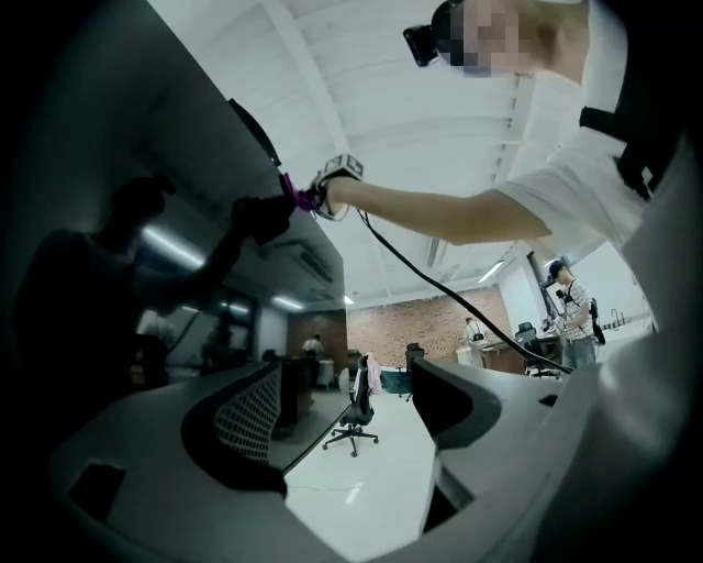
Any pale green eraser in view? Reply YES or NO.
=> NO
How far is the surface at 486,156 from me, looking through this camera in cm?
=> That's 134cm.
